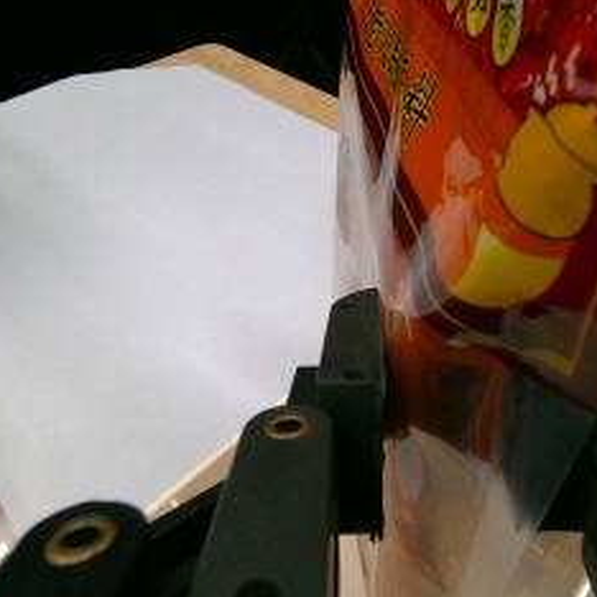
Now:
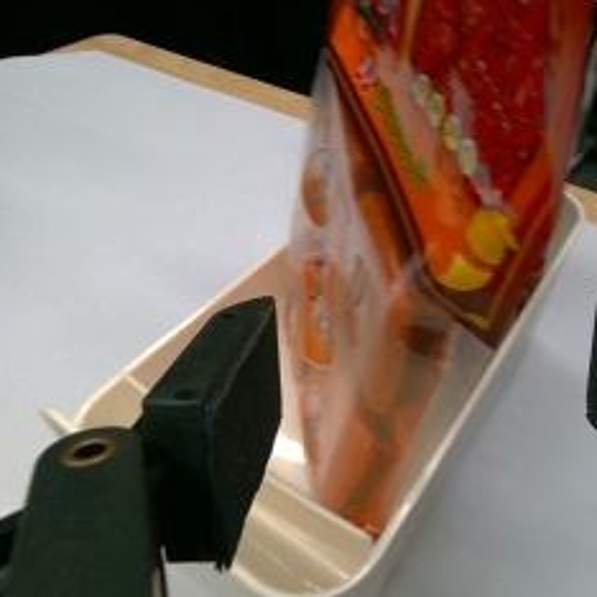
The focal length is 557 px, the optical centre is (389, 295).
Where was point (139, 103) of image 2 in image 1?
[231, 129]
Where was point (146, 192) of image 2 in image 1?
[226, 236]
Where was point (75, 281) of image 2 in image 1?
[145, 336]
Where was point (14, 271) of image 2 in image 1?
[89, 317]
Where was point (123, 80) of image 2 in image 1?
[219, 101]
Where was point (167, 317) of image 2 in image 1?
[230, 391]
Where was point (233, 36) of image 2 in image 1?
[336, 30]
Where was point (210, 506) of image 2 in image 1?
on the gripper
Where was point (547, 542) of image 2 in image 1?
out of view
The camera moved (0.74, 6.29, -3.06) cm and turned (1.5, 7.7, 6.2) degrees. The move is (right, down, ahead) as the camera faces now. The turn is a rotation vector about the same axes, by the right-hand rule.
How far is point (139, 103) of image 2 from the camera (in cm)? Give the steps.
Match in image 1: (231, 129)
Lens distortion: small
With the camera's turn undone = (231, 129) rotated by (-1.5, -7.7, -6.2) degrees = (131, 160)
Parallax in y = 160 − 103 = 57 px
Pixels from centre = 160 − 295 = -135 px
Depth = (focal length × move down − pixels from centre × move ahead) / parallax = (557 × 6.29 − (-135) × (-3.06)) / 57 = (3503.53 − 413.1) / 57 = 3090.43 / 57 = 54.2 cm
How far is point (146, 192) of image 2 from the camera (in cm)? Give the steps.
Match in image 1: (226, 236)
Lens distortion: small
With the camera's turn undone = (226, 236) rotated by (-1.5, -7.7, -6.2) degrees = (136, 271)
Parallax in y = 271 − 192 = 79 px
Pixels from centre = 271 − 295 = -24 px
Depth = (focal length × move down − pixels from centre × move ahead) / parallax = (557 × 6.29 − (-24) × (-3.06)) / 79 = (3503.53 − 73.44) / 79 = 3430.09 / 79 = 43.4 cm
